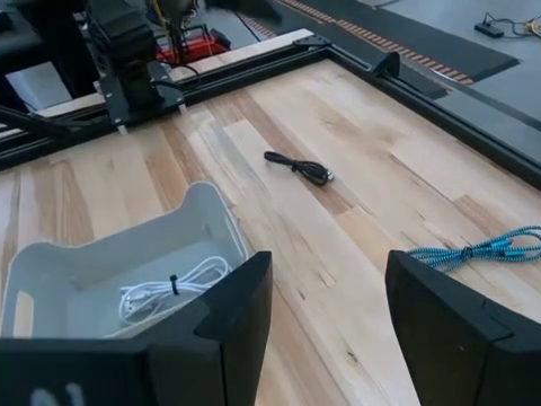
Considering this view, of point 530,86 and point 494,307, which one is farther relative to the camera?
point 530,86

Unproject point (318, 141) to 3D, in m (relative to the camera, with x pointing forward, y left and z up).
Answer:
(0.541, -0.073, 0.092)

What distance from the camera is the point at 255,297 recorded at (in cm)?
7.9

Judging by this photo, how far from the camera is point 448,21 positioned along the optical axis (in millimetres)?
2902

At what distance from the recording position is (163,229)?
1.337 ft

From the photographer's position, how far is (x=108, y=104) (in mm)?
665

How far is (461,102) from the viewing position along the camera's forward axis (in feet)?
6.67

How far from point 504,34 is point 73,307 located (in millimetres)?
3281

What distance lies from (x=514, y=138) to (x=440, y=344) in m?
2.09

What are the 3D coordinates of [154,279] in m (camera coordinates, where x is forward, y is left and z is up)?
(0.400, 0.124, -0.082)

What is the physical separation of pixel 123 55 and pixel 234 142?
0.696ft

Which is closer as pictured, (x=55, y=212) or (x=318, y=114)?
(x=55, y=212)

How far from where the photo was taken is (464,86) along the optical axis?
2162 mm

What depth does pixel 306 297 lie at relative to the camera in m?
0.36

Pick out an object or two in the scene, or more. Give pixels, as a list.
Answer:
- black cable (300, 167)
- white cable (174, 287)
- teal-blue cable (484, 248)

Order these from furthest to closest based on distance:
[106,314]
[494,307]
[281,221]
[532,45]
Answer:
[532,45] > [281,221] > [106,314] > [494,307]

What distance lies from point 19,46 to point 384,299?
990 mm

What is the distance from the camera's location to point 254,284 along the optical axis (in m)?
0.08
